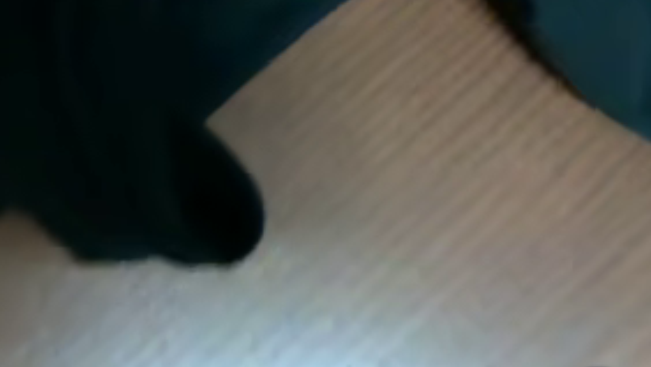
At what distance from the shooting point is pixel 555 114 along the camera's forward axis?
0.20m

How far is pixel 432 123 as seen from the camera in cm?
19.0

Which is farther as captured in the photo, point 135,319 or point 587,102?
point 587,102

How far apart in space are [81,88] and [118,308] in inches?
2.29

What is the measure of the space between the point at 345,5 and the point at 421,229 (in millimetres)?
59

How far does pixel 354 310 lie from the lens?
0.18 meters

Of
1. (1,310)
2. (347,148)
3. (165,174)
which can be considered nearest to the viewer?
(165,174)

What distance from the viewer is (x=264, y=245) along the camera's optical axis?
178mm

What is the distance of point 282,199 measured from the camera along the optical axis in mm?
179

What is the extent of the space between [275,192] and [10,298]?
2.54 inches

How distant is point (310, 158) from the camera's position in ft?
0.60

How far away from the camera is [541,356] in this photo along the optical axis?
19.9cm

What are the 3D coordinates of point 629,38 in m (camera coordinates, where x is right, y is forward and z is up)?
(0.070, 0.179, 0.034)

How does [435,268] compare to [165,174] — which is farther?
[435,268]

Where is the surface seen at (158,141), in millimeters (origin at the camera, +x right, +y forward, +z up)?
(-29, 129, 7)

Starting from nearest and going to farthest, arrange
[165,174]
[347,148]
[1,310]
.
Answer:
[165,174] < [1,310] < [347,148]

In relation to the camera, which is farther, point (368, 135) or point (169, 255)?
point (368, 135)

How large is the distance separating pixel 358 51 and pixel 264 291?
0.206ft

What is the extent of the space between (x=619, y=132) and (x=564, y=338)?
5.6cm

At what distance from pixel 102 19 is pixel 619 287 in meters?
0.15

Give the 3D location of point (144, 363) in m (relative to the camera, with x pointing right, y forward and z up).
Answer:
(-0.041, 0.170, -0.041)

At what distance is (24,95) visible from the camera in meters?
0.14

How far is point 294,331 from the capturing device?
0.591ft
